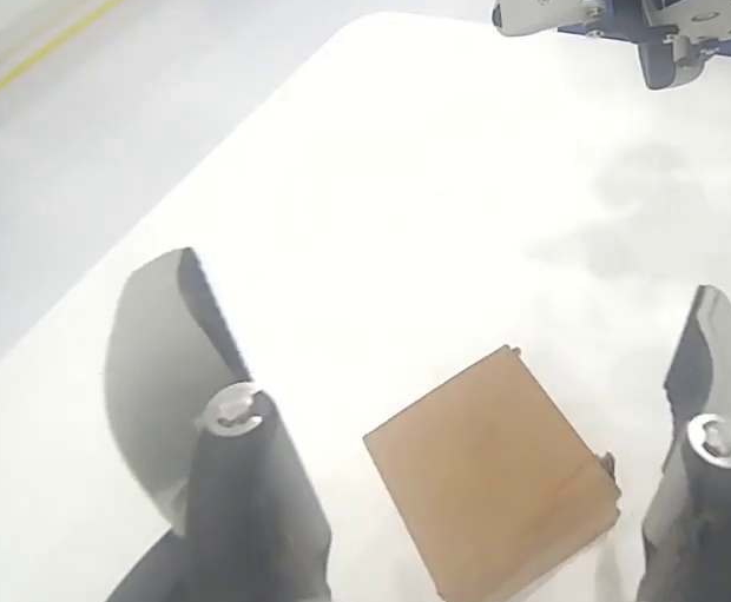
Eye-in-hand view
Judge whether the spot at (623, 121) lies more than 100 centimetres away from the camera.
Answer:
no
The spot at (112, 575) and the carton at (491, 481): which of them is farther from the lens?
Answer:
the spot at (112, 575)
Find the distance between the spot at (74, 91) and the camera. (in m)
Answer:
2.434 metres
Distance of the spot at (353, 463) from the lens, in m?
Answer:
0.349 metres
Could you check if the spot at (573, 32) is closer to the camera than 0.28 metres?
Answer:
no
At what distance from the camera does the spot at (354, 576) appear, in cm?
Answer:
31.1 centimetres
